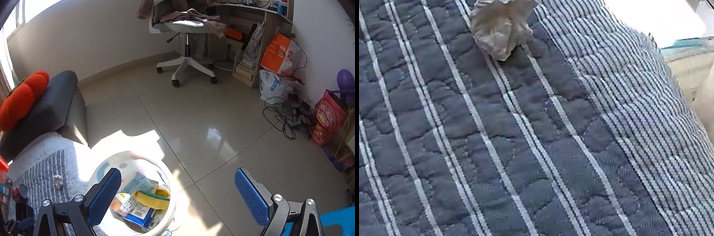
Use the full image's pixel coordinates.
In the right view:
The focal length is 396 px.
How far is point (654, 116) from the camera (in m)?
0.206
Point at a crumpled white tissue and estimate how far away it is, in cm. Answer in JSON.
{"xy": [503, 24], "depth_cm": 20.7}
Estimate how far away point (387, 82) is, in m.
0.215
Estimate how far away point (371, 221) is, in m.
0.189
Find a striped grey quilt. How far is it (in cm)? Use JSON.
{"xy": [412, 148], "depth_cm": 20.2}
